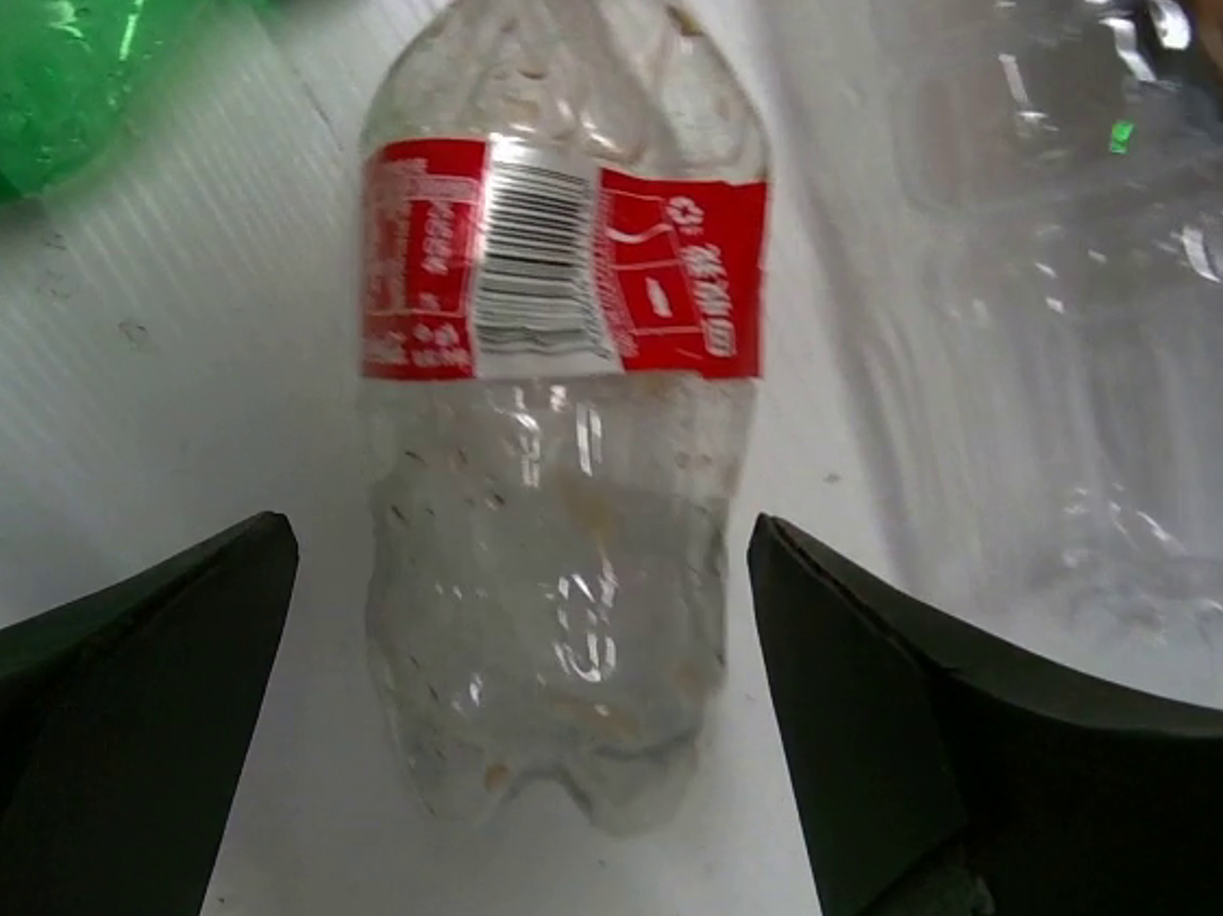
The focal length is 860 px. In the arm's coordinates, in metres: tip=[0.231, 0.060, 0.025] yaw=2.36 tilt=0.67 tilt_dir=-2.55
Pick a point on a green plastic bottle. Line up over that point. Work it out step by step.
Green plastic bottle: pixel (16, 25)
Where the gripper would land: (519, 536)
Error right in the image ≈ -0.069 m
Error up in the image ≈ 0.078 m
Image right, in the arm's axes = (cos(yaw), sin(yaw)) = (cos(2.36), sin(2.36)) = (-0.710, 0.704)
Image up, in the arm's axes = (-sin(yaw), cos(yaw)) = (-0.704, -0.710)
Move = error right × image right + error up × image up = -0.069 × (-0.710, 0.704) + 0.078 × (-0.704, -0.710) = (-0.006, -0.104) m
Goal = tip + move = (0.231, 0.060) + (-0.006, -0.104) = (0.225, -0.044) m
Length of the move = √((-0.006)² + (-0.104)²) = 0.104 m
Lined up to begin with (within 0.02 m)? 0.104 ≥ 0.02, so no
